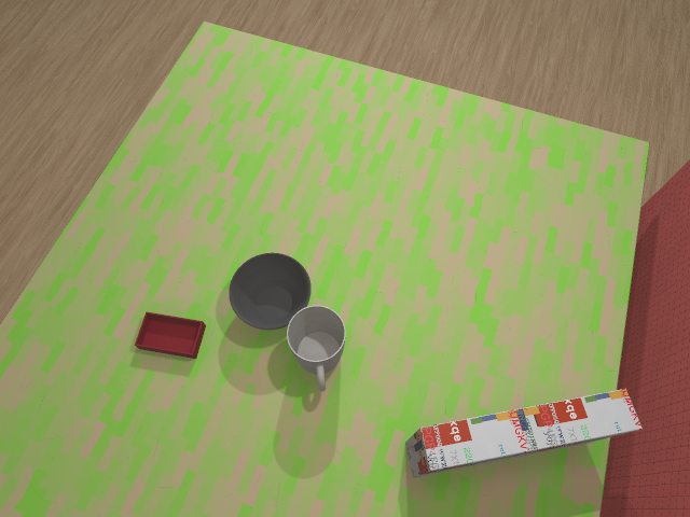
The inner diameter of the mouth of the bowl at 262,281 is 0.115 m.
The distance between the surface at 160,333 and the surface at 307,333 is 0.225 m.
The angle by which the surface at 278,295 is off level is 0 degrees.
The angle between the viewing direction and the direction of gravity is 25 degrees.
